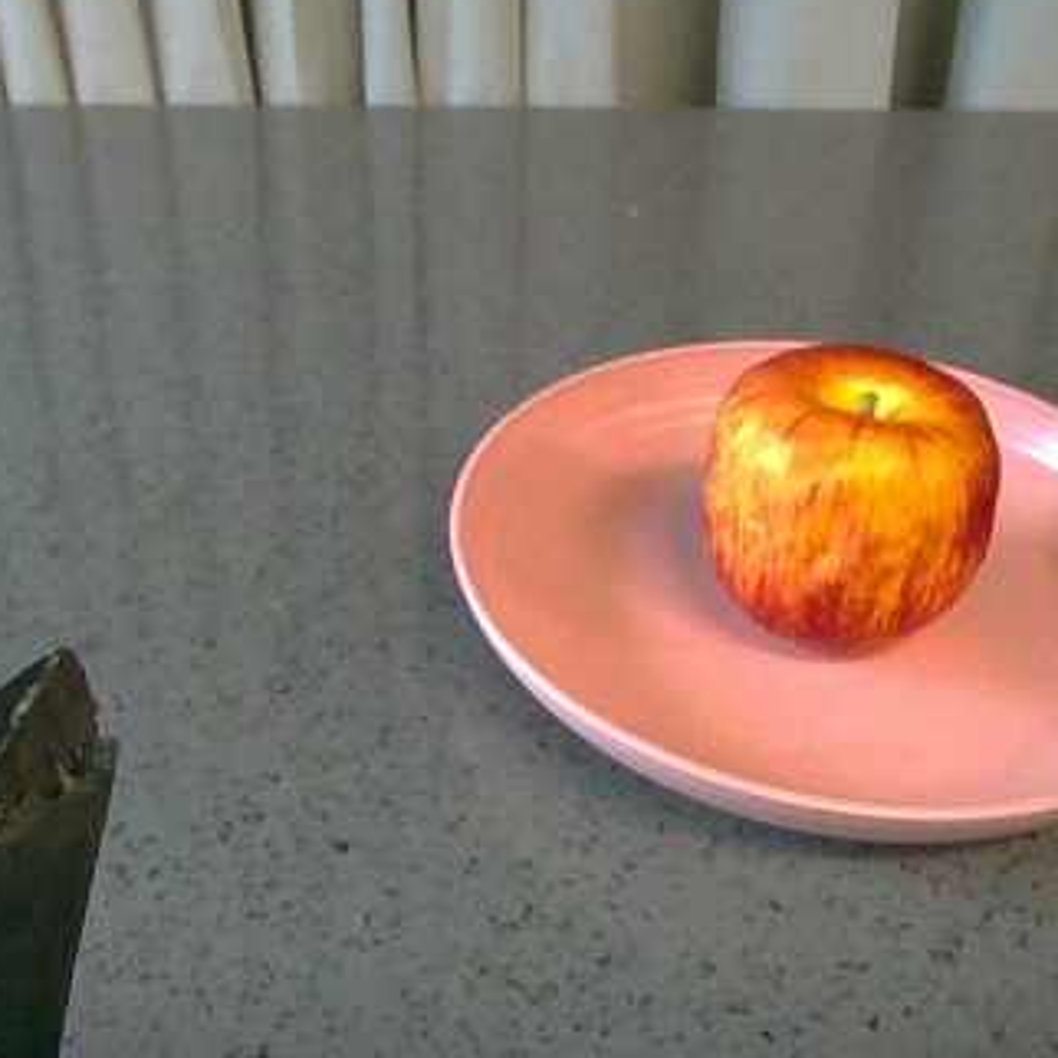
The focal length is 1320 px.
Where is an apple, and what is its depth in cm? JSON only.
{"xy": [852, 474], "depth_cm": 28.9}
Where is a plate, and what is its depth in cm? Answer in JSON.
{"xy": [1036, 704], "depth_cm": 30.8}
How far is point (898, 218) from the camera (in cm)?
59.3
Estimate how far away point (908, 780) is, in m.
0.287
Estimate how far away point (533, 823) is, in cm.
28.2
